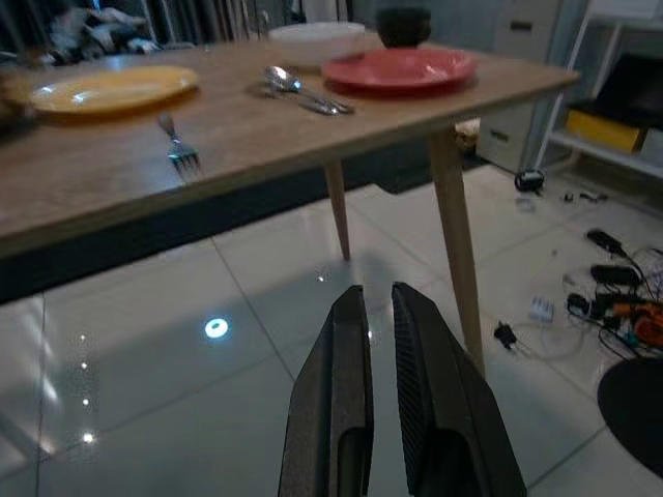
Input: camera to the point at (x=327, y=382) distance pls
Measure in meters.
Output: 0.074 meters
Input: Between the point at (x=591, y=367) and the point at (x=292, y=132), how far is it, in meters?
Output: 0.980 meters
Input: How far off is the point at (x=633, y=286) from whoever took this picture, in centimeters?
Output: 121.3 centimeters
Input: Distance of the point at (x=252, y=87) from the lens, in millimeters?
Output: 598 millimeters
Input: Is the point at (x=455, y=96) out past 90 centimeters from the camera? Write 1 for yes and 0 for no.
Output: 0
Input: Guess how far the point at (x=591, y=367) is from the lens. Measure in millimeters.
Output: 1014 millimeters
